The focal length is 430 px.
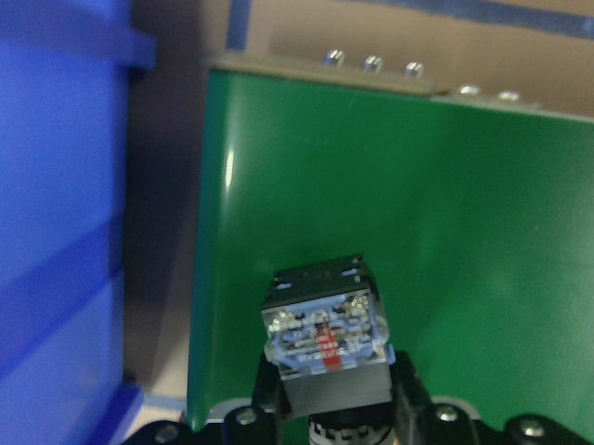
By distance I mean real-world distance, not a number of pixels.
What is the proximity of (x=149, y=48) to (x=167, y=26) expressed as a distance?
0.014 m

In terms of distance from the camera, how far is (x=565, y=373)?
0.177 metres

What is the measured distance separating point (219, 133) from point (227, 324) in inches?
2.91

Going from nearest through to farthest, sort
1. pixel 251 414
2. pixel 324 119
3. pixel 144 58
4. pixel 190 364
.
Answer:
pixel 251 414
pixel 324 119
pixel 190 364
pixel 144 58

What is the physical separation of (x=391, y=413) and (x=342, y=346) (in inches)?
1.39

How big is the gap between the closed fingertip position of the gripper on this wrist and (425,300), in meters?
0.047

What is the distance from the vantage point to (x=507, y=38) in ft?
0.680

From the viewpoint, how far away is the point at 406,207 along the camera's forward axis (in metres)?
0.161

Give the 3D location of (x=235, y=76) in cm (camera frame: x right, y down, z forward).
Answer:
(-2.2, -5.1, 14.9)

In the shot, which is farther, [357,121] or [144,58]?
[144,58]

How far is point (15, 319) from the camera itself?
0.502 ft

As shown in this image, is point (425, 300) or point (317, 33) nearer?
point (425, 300)

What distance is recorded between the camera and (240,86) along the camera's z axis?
14.9cm

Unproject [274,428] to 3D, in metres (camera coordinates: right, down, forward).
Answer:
(-0.007, 0.054, 0.114)

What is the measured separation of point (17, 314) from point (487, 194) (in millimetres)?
177

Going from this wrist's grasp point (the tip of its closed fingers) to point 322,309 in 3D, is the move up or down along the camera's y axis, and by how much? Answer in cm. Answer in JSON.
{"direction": "up", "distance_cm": 3.1}

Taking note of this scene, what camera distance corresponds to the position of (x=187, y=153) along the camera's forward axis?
0.734 feet

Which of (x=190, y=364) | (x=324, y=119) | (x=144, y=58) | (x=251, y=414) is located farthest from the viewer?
(x=144, y=58)

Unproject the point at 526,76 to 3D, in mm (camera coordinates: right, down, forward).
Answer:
(112, -73, 211)

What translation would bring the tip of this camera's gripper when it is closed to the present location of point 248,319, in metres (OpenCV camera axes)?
(-0.033, -0.020, 0.009)

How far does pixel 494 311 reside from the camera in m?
0.171

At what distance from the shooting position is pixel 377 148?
0.511 ft

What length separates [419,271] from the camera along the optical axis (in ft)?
0.547

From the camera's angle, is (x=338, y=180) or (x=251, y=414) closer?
(x=251, y=414)

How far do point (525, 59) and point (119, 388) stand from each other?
28.4 centimetres

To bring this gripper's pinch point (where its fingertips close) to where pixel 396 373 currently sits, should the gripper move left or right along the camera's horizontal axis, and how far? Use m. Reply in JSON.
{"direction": "right", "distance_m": 0.019}

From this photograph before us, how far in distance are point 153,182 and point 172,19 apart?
0.265 feet
